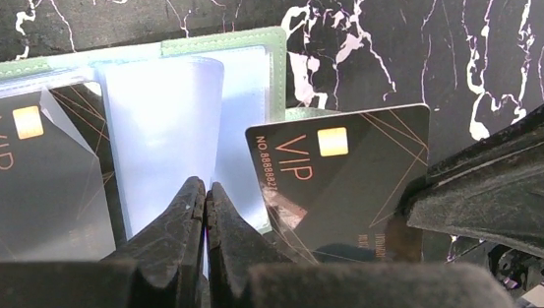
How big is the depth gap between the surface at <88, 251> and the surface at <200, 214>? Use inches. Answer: 2.3 inches
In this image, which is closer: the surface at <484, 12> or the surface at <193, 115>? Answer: The surface at <193, 115>
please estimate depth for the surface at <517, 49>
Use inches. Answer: 12.2 inches
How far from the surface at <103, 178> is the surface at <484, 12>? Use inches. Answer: 9.7 inches
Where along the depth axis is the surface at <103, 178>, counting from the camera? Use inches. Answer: 6.4 inches
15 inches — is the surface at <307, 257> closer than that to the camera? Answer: Yes
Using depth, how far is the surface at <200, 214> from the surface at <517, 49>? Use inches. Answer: 11.3 inches
